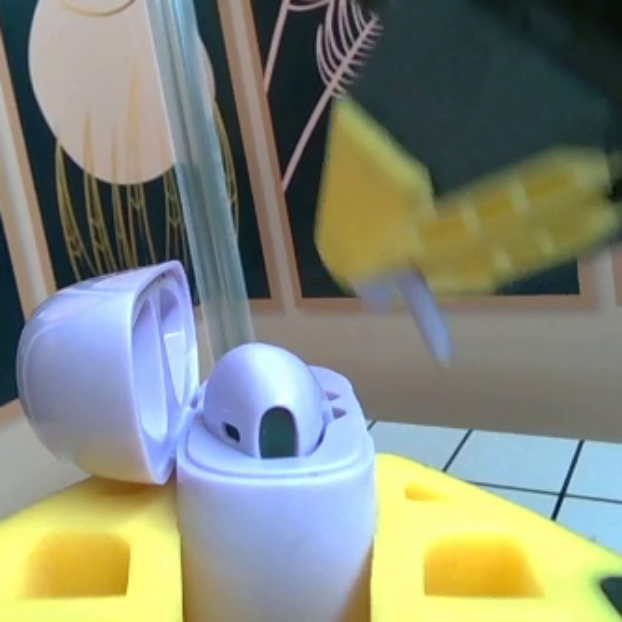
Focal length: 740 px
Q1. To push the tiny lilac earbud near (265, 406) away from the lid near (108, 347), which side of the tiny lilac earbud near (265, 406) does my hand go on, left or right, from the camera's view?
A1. left

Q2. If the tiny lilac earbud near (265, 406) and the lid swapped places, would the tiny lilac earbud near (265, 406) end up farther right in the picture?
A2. no

